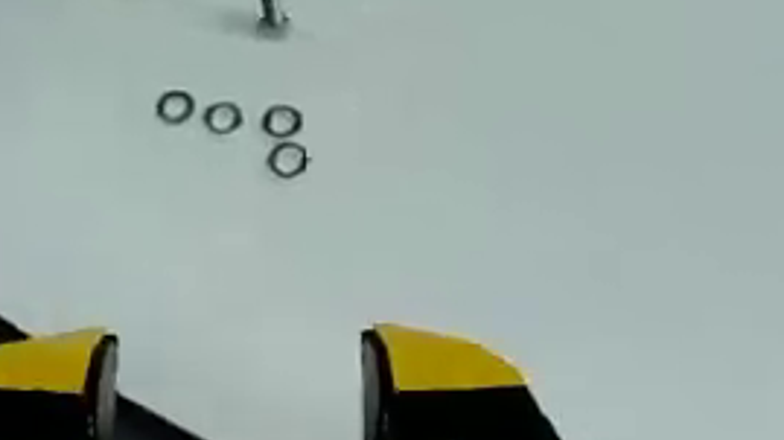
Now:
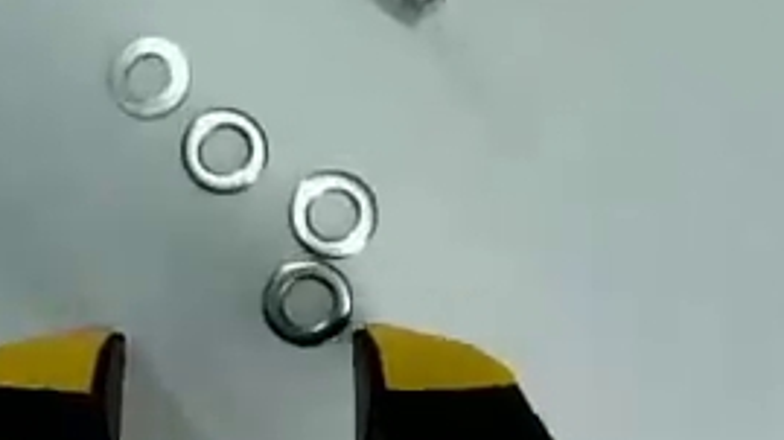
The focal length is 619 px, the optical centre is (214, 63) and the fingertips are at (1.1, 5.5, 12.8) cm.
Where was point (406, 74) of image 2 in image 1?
[287, 60]
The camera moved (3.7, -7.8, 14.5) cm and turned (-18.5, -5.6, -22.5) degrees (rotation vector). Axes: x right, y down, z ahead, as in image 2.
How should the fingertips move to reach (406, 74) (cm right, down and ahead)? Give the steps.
In image 1: (287, 60)
Lens distortion: small
With the camera's turn undone = (287, 60) rotated by (18.5, 5.6, 22.5) degrees = (389, -100)
Parallax in y = -100 − 74 = -174 px
Pixels from centre = -100 − 63 = -163 px
Depth = (focal length × move down − pixels from centre × move ahead) / parallax = (619 × (-7.8) − (-163) × 14.5) / (-174) = (-4828.2 − (-2363.5)) / (-174) = -2464.7 / (-174) = 14.2 cm
Right of the camera ≈ 4.6 cm
Down from the camera ≈ 0.3 cm
From the fingertips = (right, down, depth) − fingertips = (4.6, 0.3, 14.2) − (1.1, 5.5, 12.8) = (3.5, -5.2, 1.4) cm
If I closed now, would that point be between the fingertips? no
